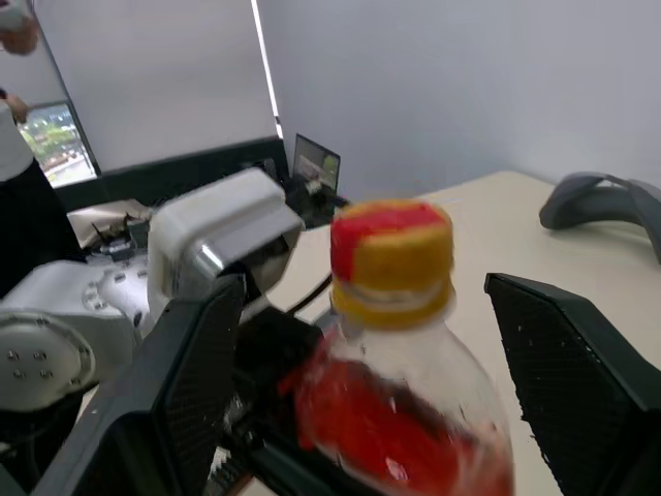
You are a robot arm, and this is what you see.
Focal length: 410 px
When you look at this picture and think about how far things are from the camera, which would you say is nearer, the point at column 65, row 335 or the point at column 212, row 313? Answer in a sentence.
The point at column 212, row 313 is nearer the lens.
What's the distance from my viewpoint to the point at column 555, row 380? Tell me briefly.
8 cm.
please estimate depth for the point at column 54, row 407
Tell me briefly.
25 cm or so.
